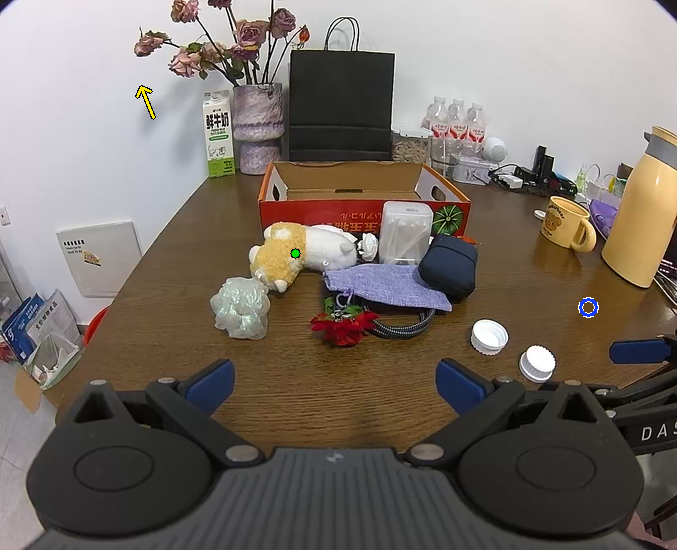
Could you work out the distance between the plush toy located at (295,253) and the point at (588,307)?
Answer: approx 43.8 cm
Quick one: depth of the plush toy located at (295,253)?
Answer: The camera is 37.7 cm from the plush toy located at (295,253).
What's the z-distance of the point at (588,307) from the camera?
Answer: It's roughly 36.6 cm from the lens.
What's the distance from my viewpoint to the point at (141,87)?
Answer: It's about 67.4 cm away.
